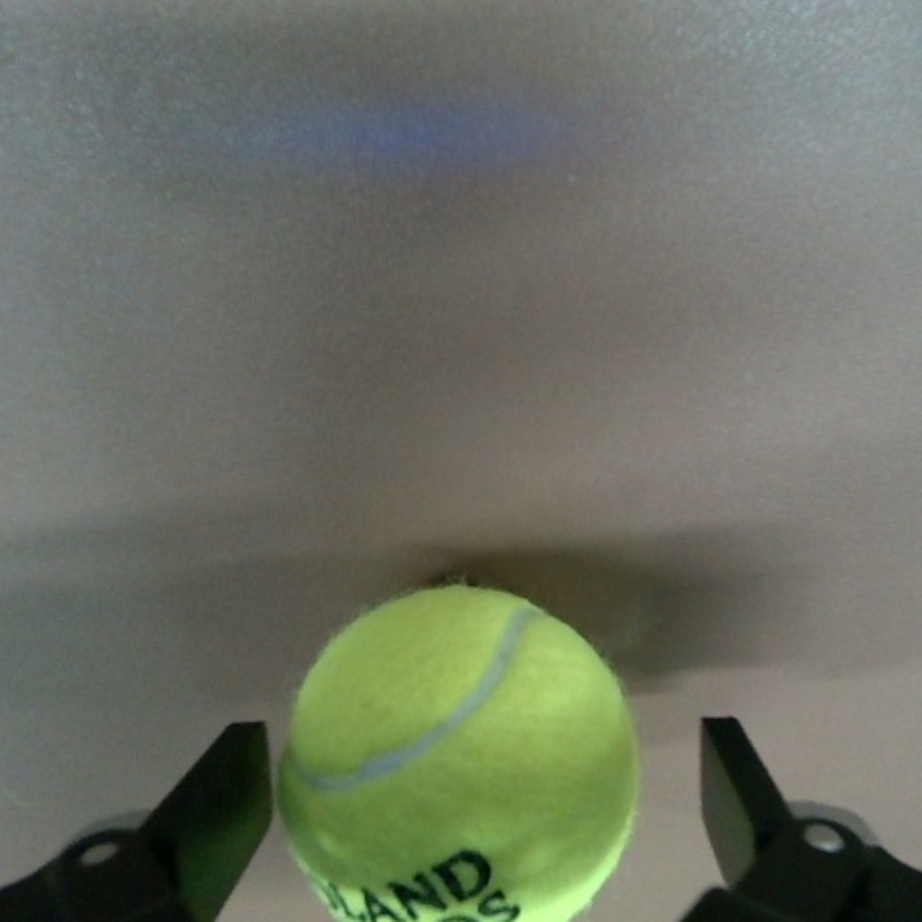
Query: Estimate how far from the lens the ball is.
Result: 11.6 cm.
